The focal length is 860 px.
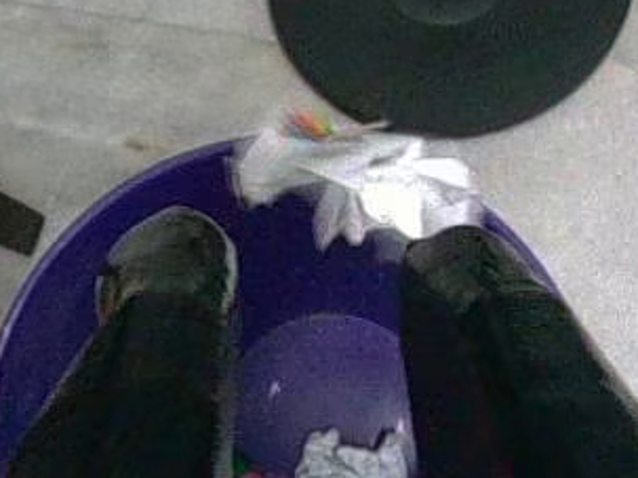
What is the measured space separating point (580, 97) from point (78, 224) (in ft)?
1.444

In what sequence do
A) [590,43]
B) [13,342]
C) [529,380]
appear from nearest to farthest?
[529,380] → [13,342] → [590,43]

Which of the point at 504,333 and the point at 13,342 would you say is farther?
the point at 13,342

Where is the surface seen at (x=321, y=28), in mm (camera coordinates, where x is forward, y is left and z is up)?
(697, 0, 171)

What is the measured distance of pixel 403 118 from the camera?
68.2 centimetres

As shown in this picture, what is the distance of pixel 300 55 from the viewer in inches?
27.45

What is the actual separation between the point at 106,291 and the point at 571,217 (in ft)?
2.038

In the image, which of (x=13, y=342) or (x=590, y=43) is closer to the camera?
(x=13, y=342)

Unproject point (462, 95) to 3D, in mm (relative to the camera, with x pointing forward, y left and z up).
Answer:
(679, -110, 111)

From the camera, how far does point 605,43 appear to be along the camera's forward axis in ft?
2.216

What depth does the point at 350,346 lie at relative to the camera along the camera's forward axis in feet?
2.136

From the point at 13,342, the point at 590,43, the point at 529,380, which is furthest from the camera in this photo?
the point at 590,43

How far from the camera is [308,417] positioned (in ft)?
2.101

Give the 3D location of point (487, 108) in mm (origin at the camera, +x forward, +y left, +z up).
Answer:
(677, -128, 101)

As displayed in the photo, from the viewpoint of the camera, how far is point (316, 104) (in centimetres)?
70.6

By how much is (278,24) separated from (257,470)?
13.97 inches

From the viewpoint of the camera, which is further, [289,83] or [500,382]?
[289,83]

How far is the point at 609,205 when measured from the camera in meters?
0.667

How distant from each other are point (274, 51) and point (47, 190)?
0.227 meters

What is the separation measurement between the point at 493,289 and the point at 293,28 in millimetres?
645

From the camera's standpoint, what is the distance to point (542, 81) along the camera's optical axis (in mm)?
675

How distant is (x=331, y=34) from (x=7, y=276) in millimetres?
338

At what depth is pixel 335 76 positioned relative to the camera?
69.2 centimetres
